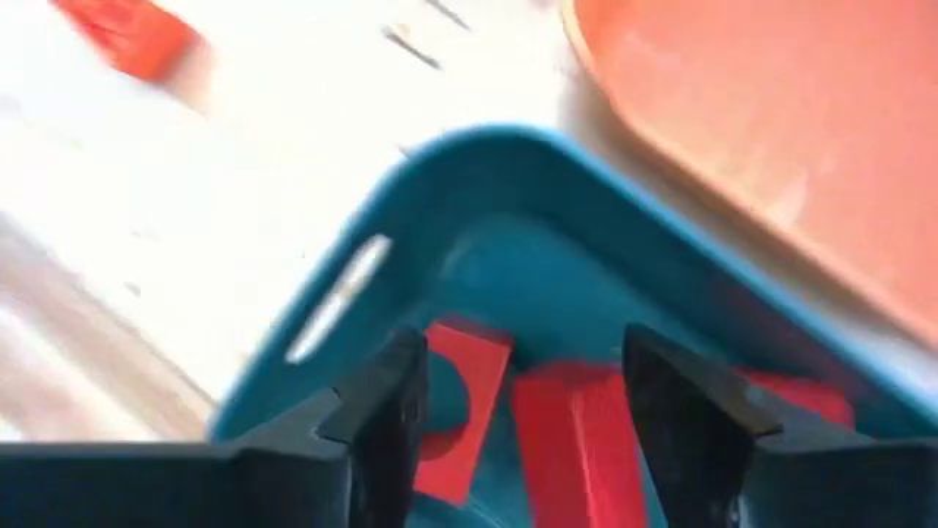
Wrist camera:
> What's the move from fingertips to the red block at (578, 439), per gripper axis? Answer in a sentence.
Go 1.9cm to the right, 4.2cm down and 2.0cm forward.
> Is the teal bin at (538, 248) at a distance of less than 6cm from the tips of the gripper fingers?
No
